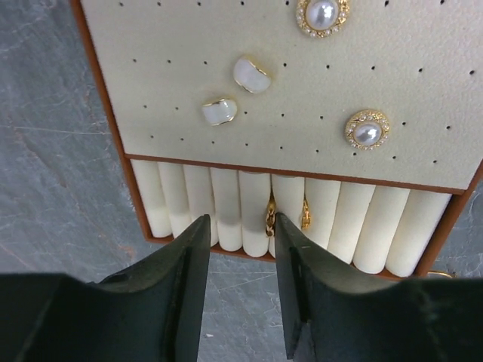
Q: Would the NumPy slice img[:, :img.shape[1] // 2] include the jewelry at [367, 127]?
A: No.
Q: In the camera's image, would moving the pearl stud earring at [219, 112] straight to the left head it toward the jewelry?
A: No.
